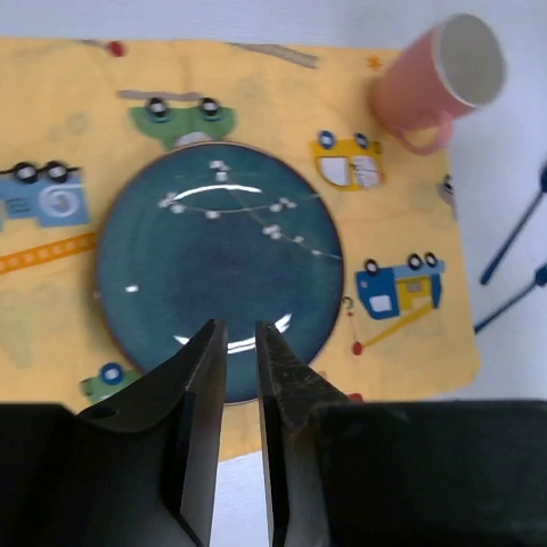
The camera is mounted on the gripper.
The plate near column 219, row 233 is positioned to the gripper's left.
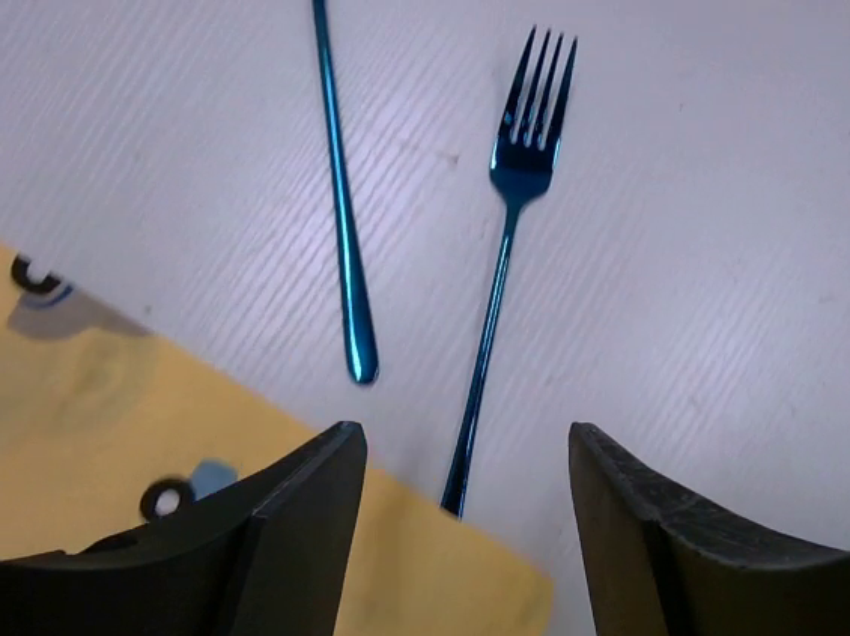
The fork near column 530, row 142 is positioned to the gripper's right.
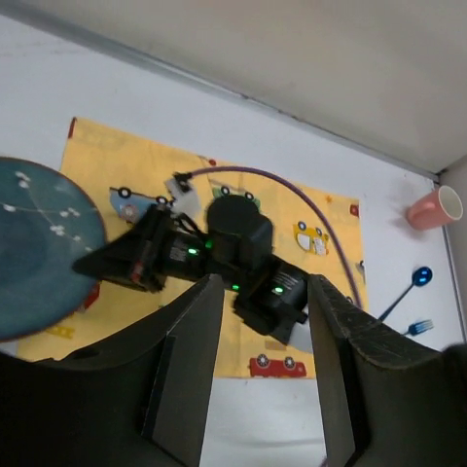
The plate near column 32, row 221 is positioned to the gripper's left.
